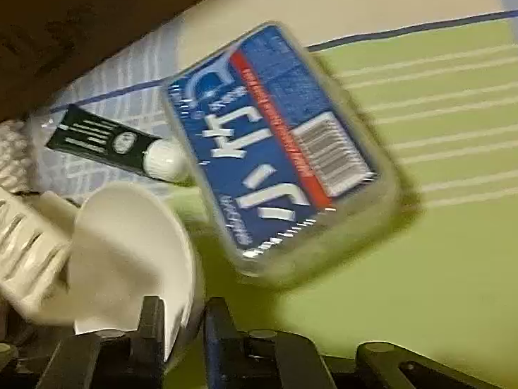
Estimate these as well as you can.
Does `assert z(the dark tube at pixel column 108, row 136) >= z(the white spoon at pixel column 129, row 253)` pass, with z the distance along the camera's optical axis?
A. no
B. yes
B
Would the dark tube at pixel column 108, row 136 need a longer hook than the white spoon at pixel column 129, row 253 to pull it in to the camera?
A. no
B. yes
B
If you scatter-plot the objects' pixel coordinates on matplotlib's default y-up axes without inverting them, which of the white spoon at pixel column 129, row 253 or the dark tube at pixel column 108, row 136 is plotted higher?
A. the dark tube
B. the white spoon
B
